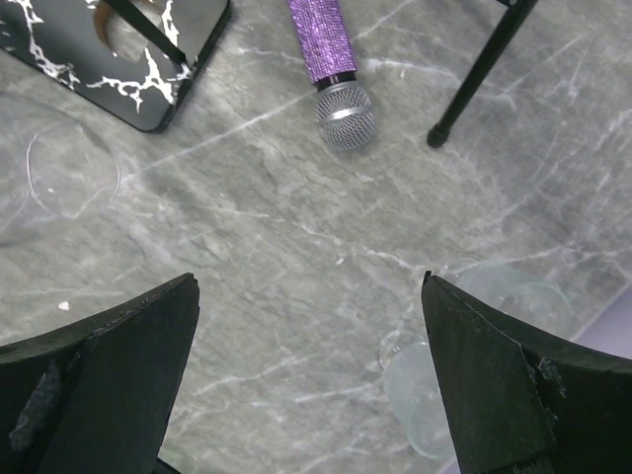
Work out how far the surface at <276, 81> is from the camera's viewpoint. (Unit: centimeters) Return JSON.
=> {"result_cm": 35.0}
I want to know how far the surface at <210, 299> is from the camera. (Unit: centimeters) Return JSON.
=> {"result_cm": 37.8}
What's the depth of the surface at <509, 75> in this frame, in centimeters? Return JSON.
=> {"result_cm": 37.4}
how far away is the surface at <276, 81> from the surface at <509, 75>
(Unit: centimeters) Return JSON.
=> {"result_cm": 22.4}
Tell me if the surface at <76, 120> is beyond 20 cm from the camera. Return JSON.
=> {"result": true}
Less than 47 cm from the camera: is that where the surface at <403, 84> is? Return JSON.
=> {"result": true}
